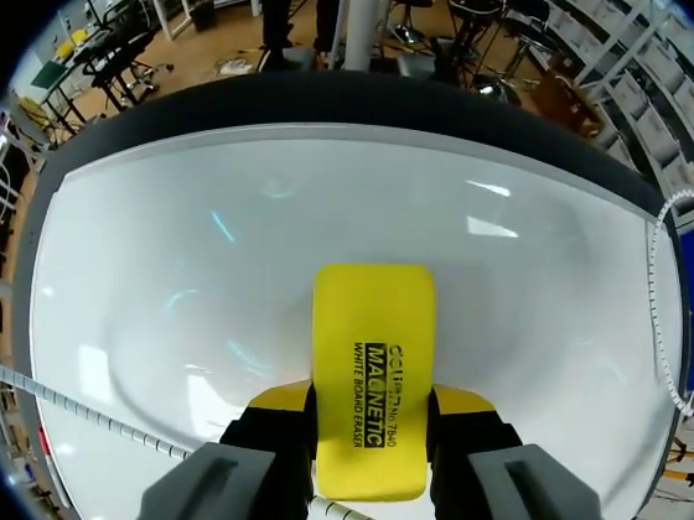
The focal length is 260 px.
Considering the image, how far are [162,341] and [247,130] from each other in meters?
0.146

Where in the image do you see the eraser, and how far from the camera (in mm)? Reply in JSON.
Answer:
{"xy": [376, 331], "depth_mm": 90}

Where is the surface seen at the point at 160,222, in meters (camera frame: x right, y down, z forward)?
(-0.124, -0.027, 0.140)

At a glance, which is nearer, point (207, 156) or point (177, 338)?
point (177, 338)

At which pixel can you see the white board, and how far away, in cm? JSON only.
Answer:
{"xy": [192, 219], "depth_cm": 14.0}

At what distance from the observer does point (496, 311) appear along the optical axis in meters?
0.129

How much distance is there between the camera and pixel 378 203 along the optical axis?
144 millimetres

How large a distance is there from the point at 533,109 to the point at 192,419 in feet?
6.874

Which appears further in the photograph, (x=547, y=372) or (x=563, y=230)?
(x=563, y=230)

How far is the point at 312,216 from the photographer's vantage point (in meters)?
0.141

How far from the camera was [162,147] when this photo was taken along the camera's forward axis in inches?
6.17

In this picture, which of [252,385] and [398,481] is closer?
[398,481]

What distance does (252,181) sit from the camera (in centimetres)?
14.7

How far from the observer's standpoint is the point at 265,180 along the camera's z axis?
14.7cm

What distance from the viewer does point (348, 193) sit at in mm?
145

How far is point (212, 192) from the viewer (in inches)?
5.71

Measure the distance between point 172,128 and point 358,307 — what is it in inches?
8.48

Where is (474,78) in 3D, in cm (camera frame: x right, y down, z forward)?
(74.7, -114.8, 119.1)

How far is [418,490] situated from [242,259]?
141mm
